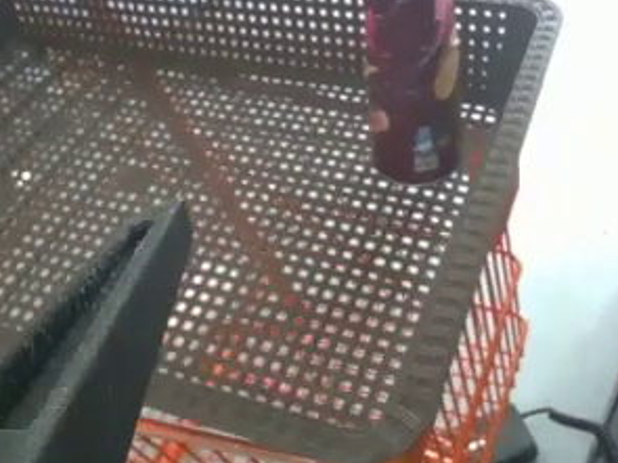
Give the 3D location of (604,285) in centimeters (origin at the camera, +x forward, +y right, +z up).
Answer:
(105.8, 47.9, -8.7)

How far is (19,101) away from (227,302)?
298mm

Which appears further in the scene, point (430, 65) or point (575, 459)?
point (575, 459)

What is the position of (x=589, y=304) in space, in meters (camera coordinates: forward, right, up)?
(1.040, 0.447, -0.116)

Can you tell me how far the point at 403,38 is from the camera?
38.7 cm

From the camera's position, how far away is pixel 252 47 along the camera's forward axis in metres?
0.573

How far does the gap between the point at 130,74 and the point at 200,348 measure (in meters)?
0.294

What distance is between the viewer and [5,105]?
610 mm

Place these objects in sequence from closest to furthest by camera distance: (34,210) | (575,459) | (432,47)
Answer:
(432,47)
(34,210)
(575,459)

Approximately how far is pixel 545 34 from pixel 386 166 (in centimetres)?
13.4

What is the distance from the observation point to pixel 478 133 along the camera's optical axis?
0.484 metres

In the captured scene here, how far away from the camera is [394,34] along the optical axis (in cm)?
38.6

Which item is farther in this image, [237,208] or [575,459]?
[575,459]

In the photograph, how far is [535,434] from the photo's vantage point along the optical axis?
0.937m

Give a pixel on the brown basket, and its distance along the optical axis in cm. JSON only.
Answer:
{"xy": [47, 156], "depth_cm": 55.8}

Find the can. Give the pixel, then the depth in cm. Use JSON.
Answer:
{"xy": [407, 38], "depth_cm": 38.7}

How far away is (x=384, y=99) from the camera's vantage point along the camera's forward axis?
0.425 m

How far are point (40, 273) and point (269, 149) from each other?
0.582 ft

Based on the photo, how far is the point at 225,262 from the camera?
0.460 metres
